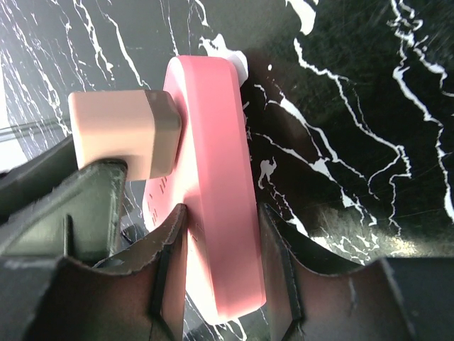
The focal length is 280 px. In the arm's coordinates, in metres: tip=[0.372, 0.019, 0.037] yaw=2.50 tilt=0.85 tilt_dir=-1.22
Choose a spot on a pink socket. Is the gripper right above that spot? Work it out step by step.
Pink socket: pixel (210, 179)
Going straight down, the gripper lands at: (261, 189)
Error right in the image ≈ 0.004 m
Error up in the image ≈ 0.024 m
Image right, in the arm's axes = (cos(yaw), sin(yaw)) = (cos(2.50), sin(2.50)) = (-0.801, 0.598)
Image up, in the arm's axes = (-sin(yaw), cos(yaw)) = (-0.598, -0.801)
Move = error right × image right + error up × image up = 0.004 × (-0.801, 0.598) + 0.024 × (-0.598, -0.801) = (-0.018, -0.017) m
Target = tip + move = (0.372, 0.019) + (-0.018, -0.017) = (0.354, 0.002) m
Length of the move = √((-0.018)² + (-0.017)²) = 0.025 m
Lined up (within 0.02 m)? 0.025 ≥ 0.02, so no
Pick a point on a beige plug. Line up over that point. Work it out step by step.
Beige plug: pixel (133, 126)
Going straight down, the gripper lands at: (261, 189)
Error right in the image ≈ -0.020 m
Error up in the image ≈ 0.050 m
Image right, in the arm's axes = (cos(yaw), sin(yaw)) = (cos(2.50), sin(2.50)) = (-0.801, 0.598)
Image up, in the arm's axes = (-sin(yaw), cos(yaw)) = (-0.598, -0.801)
Move = error right × image right + error up × image up = -0.020 × (-0.801, 0.598) + 0.050 × (-0.598, -0.801) = (-0.014, -0.052) m
Target = tip + move = (0.372, 0.019) + (-0.014, -0.052) = (0.358, -0.033) m
Length of the move = √((-0.014)² + (-0.052)²) = 0.054 m
Lined up before moving (within 0.02 m)? 0.054 ≥ 0.02, so no
